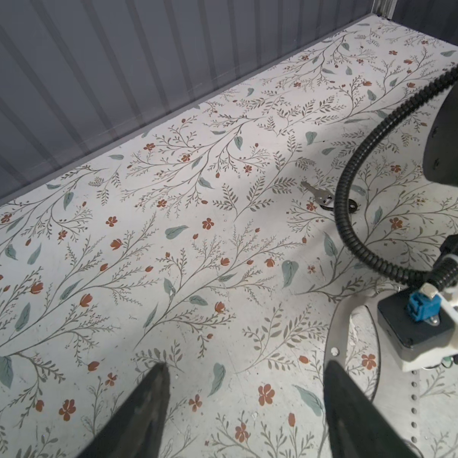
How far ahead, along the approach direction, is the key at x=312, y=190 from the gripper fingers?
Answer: 28.5 cm
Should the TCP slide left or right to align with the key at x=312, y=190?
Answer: right
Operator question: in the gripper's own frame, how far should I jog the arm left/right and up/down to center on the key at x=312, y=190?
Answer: 10.0 cm right, 3.0 cm down
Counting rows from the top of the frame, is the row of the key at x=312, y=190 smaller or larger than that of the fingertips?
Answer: smaller
